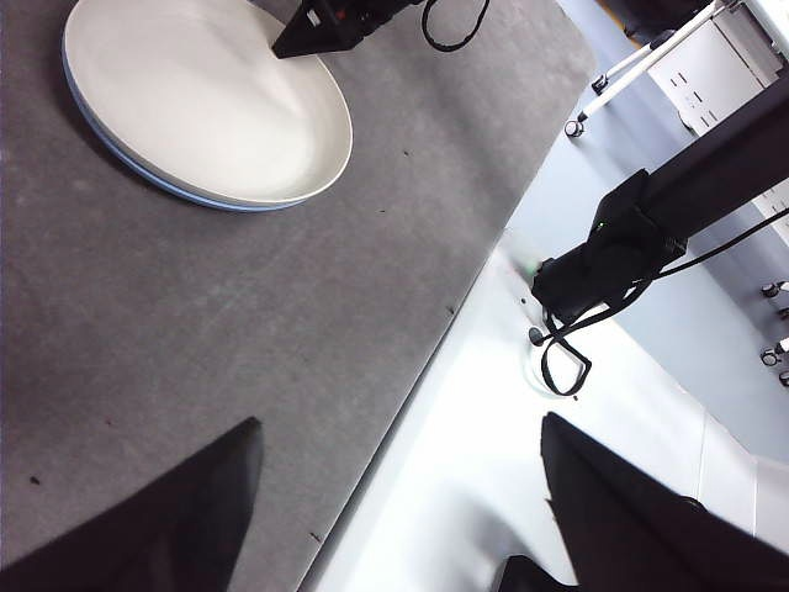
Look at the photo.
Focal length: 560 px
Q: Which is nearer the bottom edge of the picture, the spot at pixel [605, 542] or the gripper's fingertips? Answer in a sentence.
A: The spot at pixel [605, 542] is closer to the bottom edge than the gripper's fingertips.
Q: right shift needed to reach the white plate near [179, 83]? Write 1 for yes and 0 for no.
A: 0
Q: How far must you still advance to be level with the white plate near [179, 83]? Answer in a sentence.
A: Looking down the gripper's axis, the fingertips are behind the white plate near [179, 83] by 13.4 inches.
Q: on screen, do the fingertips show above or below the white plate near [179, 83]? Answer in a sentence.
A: In the photo, the fingertips are below the white plate near [179, 83].
